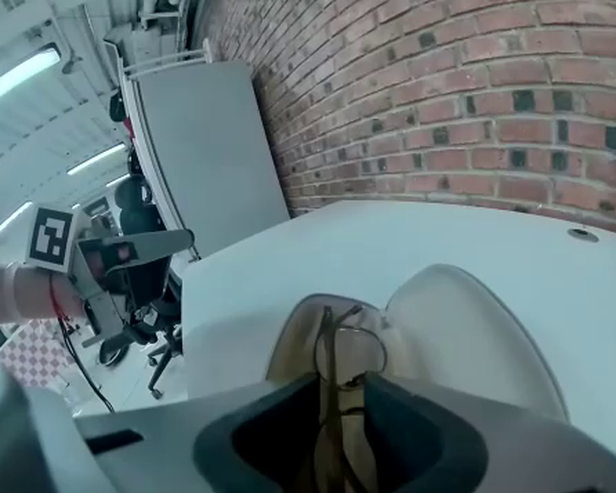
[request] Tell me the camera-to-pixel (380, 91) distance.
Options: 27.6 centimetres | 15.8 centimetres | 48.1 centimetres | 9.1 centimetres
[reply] 48.1 centimetres
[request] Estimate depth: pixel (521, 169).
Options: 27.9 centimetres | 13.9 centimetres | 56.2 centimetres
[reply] 27.9 centimetres
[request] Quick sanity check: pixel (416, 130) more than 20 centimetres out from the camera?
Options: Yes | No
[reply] Yes
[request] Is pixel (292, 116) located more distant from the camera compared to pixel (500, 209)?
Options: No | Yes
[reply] Yes
